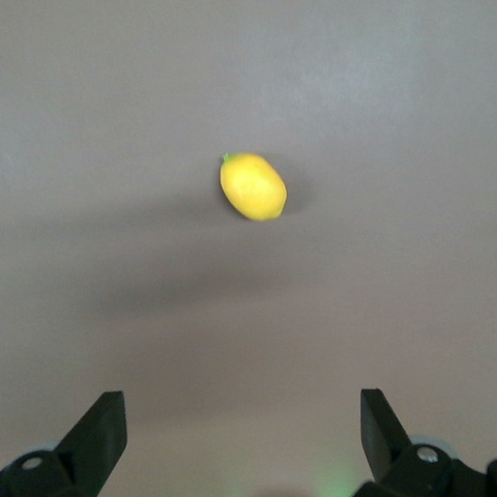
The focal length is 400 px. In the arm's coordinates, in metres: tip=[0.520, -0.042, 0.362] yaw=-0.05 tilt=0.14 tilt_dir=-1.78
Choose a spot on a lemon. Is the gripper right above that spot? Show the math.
Lemon: at (253, 185)
Where the gripper would land: (265, 225)
Error right in the image ≈ -0.012 m
Error up in the image ≈ 0.056 m
Image right, in the arm's axes = (cos(yaw), sin(yaw)) = (cos(-0.05), sin(-0.05)) = (0.999, -0.050)
Image up, in the arm's axes = (-sin(yaw), cos(yaw)) = (0.050, 0.999)
Move = error right × image right + error up × image up = -0.012 × (0.999, -0.050) + 0.056 × (0.050, 0.999) = (-0.009, 0.057) m
Target = tip + move = (0.520, -0.042) + (-0.009, 0.057) = (0.511, 0.015) m
Length of the move = √((-0.009)² + 0.057²) = 0.058 m
Lined up (within 0.02 m)? 0.058 ≥ 0.02, so no
